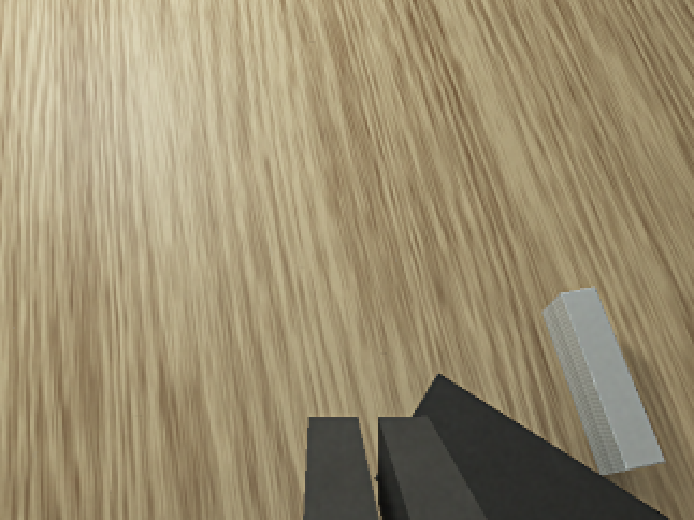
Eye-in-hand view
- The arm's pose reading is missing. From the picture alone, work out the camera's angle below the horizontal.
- 67°
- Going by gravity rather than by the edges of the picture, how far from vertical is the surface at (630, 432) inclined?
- 90°
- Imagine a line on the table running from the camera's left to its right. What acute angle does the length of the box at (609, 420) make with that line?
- 78°
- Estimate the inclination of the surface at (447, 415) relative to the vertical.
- 90°
